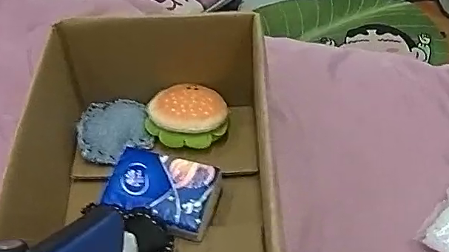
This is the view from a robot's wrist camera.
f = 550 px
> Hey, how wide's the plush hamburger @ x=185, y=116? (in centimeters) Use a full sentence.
Measured across, the plush hamburger @ x=185, y=116 comes to 5.4 centimeters.
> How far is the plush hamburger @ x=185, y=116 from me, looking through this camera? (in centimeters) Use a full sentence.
Along the camera's viewing axis, the plush hamburger @ x=185, y=116 is 35.5 centimeters out.
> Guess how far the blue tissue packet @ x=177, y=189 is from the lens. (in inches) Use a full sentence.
The blue tissue packet @ x=177, y=189 appears at a camera distance of 12.6 inches.
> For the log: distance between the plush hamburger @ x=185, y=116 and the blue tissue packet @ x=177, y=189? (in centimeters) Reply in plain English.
Straight-line distance, the plush hamburger @ x=185, y=116 to the blue tissue packet @ x=177, y=189: 5.4 centimeters.
